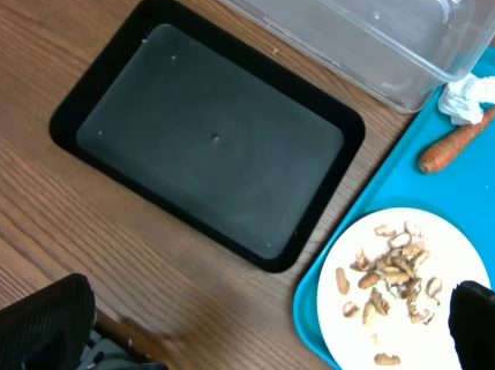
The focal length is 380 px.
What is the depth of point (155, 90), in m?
0.400
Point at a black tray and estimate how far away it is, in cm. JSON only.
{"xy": [209, 145], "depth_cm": 39.7}
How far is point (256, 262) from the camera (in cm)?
38.2
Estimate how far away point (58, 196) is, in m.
0.370
